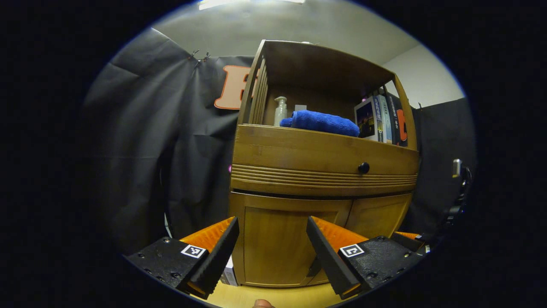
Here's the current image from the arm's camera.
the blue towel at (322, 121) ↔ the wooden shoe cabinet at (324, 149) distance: 75 millimetres.
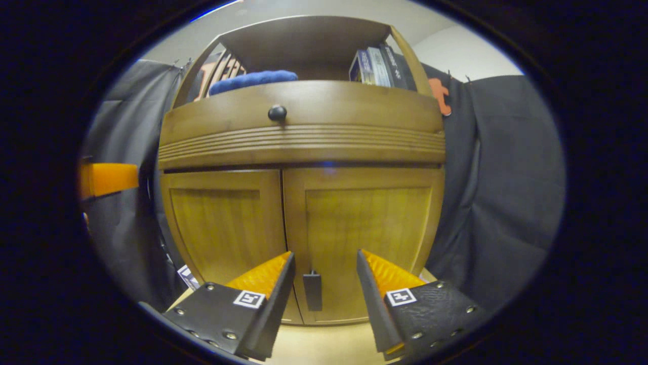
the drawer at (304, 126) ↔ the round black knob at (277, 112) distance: 42 millimetres.
